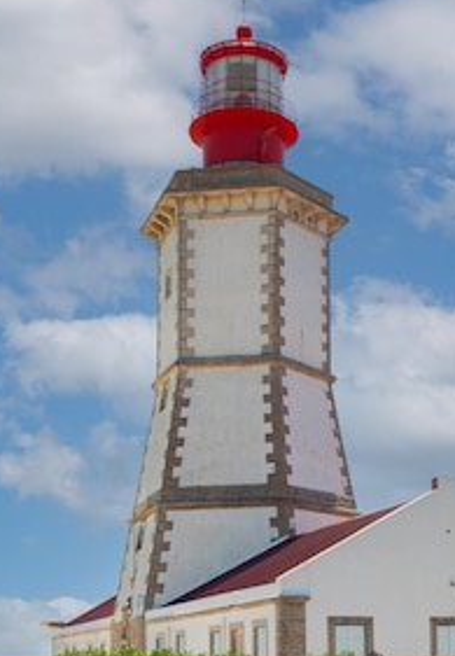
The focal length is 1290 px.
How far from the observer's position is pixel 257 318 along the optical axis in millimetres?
31076

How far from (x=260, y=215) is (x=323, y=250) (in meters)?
2.10

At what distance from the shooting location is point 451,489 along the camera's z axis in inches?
958

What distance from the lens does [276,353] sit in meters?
30.6

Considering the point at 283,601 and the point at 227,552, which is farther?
the point at 227,552

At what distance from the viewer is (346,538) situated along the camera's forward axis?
23993 mm

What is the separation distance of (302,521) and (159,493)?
347 cm

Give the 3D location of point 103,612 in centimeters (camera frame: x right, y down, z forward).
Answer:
(-355, 815, 3678)

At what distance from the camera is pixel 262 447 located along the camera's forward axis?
30.0 meters

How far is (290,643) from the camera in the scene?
22493 mm

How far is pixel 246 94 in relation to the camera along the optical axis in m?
33.8

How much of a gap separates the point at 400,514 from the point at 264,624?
127 inches

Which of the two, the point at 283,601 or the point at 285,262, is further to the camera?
the point at 285,262

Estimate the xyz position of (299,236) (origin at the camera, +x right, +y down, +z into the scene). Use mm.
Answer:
(1795, -2232, 32141)

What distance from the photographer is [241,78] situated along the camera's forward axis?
33.9 meters

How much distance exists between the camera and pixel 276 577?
2387 centimetres

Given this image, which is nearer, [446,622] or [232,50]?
[446,622]

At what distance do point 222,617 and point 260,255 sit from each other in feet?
31.5

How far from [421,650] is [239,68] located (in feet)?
54.8

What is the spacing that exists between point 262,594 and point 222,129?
559 inches

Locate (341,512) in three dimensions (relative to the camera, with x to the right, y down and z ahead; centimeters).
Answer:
(275, 443, 3075)
